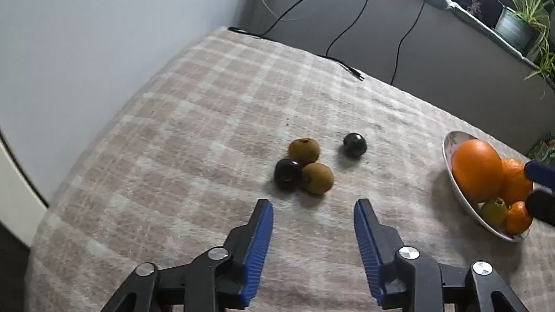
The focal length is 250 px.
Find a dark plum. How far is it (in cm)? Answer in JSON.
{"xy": [287, 174], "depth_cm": 18.9}
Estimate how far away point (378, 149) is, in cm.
27.6
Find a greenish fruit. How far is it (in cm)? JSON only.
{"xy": [494, 211], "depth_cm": 21.3}
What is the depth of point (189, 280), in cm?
6.2
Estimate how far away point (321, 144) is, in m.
0.250
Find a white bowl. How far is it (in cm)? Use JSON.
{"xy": [462, 192], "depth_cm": 24.0}
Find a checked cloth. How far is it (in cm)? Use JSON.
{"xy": [204, 123], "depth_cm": 21.3}
